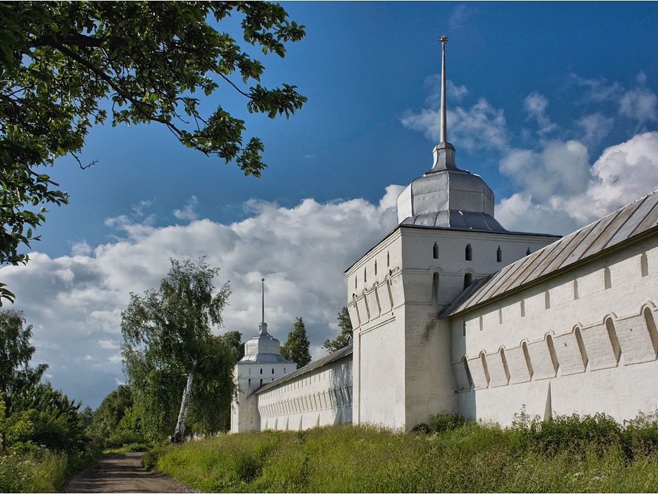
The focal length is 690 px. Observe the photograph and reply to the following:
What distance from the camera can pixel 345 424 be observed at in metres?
28.0

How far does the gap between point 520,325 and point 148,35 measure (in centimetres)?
1251

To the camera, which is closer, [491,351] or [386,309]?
[491,351]

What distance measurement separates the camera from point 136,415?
34.6 metres

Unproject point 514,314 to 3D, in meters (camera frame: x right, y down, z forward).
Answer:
(4.64, 1.69, 17.49)

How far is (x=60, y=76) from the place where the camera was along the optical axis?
28.7 feet

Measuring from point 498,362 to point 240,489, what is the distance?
24.2 feet

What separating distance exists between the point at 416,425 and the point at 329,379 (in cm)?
1169

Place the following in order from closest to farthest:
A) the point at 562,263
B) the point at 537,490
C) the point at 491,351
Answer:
the point at 537,490 < the point at 562,263 < the point at 491,351

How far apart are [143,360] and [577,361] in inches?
876

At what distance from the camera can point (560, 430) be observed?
1354 centimetres

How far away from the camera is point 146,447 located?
183ft

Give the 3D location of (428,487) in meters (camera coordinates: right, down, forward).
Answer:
(1.61, 3.90, 11.32)

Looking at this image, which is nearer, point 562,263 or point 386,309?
point 562,263

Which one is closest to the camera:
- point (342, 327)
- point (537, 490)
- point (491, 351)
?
point (537, 490)

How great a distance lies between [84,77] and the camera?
28.4 feet

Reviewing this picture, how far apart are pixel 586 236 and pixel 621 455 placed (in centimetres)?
601

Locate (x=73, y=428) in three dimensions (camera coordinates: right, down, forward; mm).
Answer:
(-11972, 8482, 32261)

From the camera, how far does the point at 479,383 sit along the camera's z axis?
19431 mm

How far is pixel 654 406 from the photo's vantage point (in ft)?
41.8

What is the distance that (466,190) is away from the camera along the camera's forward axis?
24.8m

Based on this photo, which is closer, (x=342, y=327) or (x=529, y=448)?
(x=529, y=448)

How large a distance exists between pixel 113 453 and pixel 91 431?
328 cm
